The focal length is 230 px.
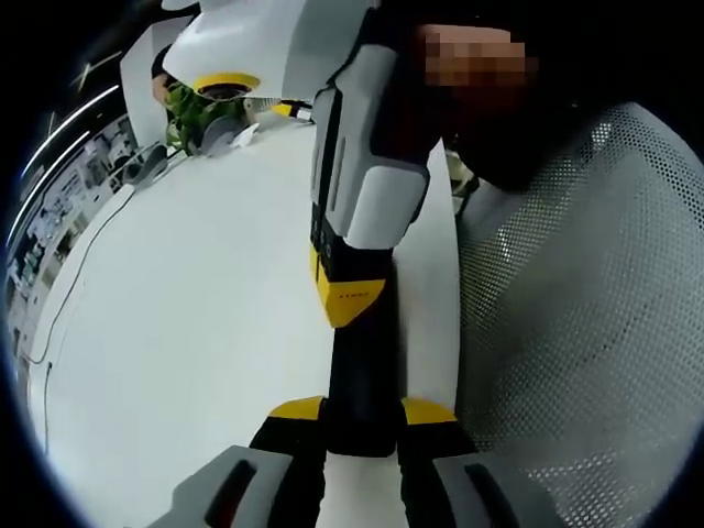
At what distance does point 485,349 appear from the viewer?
0.127m

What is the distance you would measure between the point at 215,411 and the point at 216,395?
1.2 cm

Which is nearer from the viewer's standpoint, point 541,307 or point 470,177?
point 541,307

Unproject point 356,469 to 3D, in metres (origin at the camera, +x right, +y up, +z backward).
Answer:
(-0.004, -0.103, -0.097)

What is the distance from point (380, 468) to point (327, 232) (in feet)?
0.408

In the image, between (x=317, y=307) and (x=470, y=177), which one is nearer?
(x=317, y=307)

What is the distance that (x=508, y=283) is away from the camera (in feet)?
0.414

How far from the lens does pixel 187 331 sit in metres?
0.146

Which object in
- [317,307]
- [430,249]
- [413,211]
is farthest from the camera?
[430,249]

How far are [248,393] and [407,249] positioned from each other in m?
0.162

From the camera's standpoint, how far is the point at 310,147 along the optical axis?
0.343 metres

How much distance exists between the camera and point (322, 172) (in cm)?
10.2

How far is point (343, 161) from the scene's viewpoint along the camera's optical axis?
6.6 cm

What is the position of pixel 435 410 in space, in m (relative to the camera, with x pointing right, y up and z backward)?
(0.031, -0.056, -0.087)

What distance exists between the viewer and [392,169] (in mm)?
61

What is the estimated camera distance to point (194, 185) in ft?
1.006

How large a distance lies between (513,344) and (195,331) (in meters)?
0.222

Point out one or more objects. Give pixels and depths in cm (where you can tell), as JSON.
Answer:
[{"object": "green plant", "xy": [189, 108]}, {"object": "remote control", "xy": [360, 385], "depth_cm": 11.3}, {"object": "white counter", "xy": [187, 319], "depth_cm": 15.3}]
